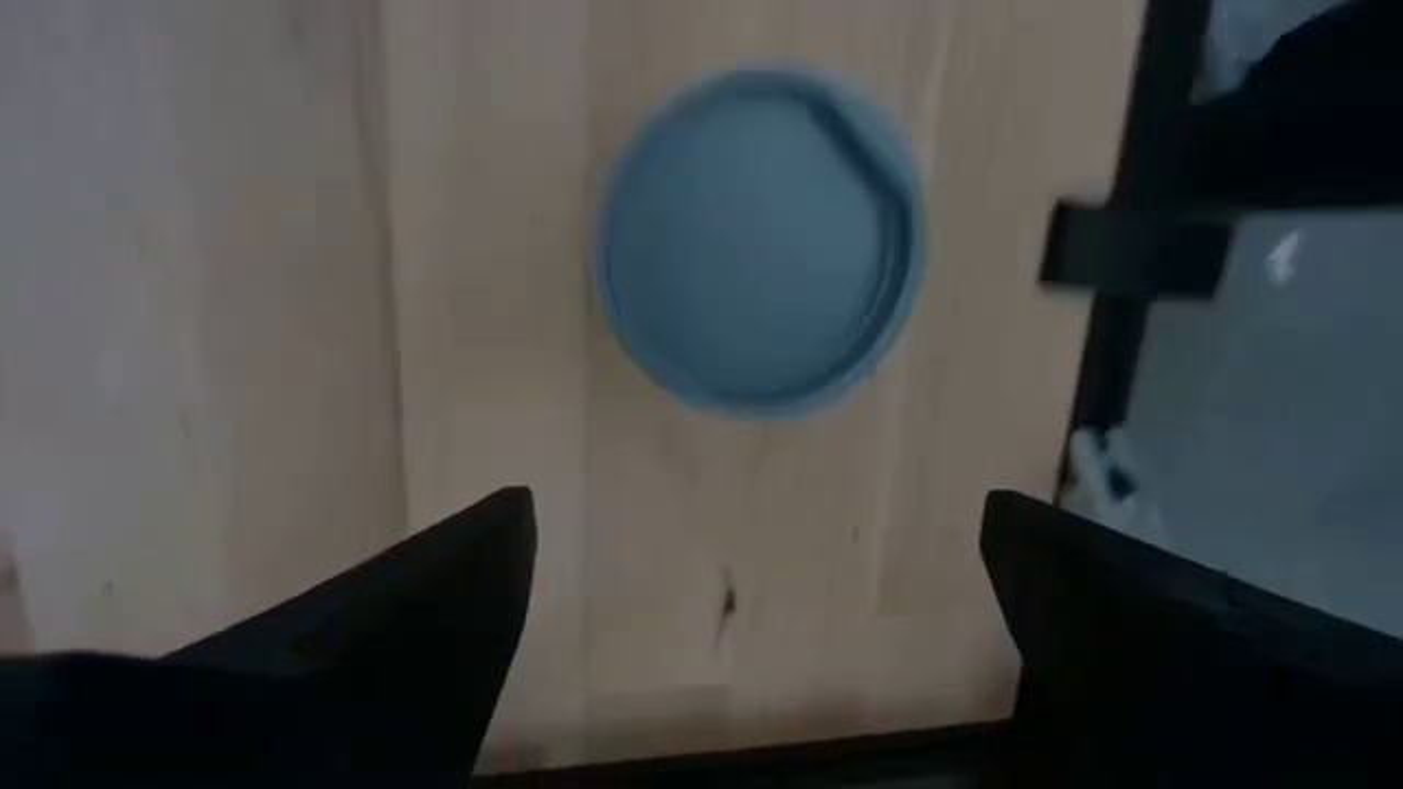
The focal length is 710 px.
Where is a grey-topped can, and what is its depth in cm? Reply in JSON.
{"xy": [759, 242], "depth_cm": 12.6}
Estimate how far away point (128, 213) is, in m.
0.151
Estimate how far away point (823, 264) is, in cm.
12.8
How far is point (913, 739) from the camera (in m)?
0.235
